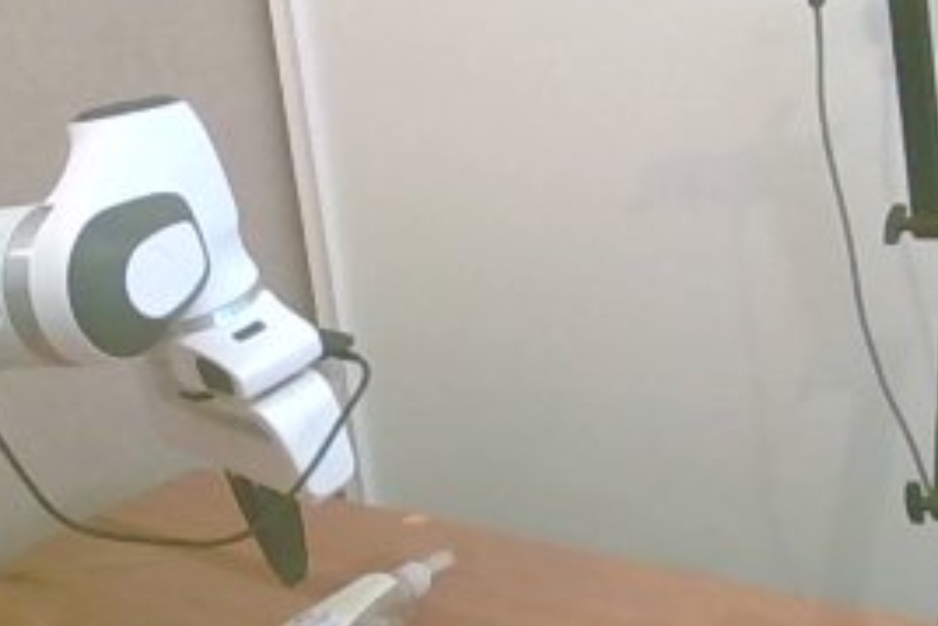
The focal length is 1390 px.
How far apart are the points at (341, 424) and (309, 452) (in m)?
0.027
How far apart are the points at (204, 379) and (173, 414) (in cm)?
12.3
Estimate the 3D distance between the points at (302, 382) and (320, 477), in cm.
5.8
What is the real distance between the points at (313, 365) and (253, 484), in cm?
11.6
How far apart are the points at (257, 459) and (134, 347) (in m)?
0.144
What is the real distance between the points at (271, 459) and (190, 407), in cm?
9.4
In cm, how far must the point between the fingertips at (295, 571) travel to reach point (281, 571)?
1.4
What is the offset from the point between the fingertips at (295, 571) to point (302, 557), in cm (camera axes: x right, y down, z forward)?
0.6, -1.1, -1.0
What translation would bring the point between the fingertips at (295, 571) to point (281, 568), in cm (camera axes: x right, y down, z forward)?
-0.9, -0.5, -1.3
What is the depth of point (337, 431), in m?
0.848
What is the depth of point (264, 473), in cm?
88.4
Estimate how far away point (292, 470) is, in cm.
84.8
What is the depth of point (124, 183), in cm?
78.5
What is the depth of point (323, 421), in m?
0.842
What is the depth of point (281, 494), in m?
0.926
